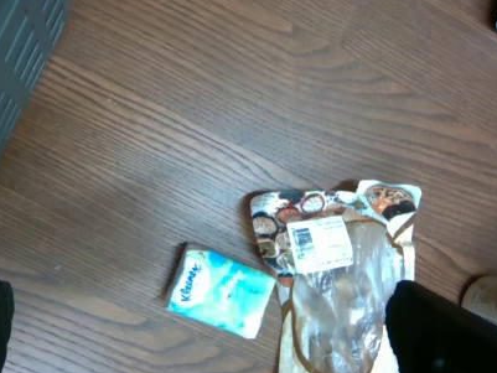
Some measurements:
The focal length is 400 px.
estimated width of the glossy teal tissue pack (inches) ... 2
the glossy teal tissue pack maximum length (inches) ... 3
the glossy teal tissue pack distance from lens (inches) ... 12
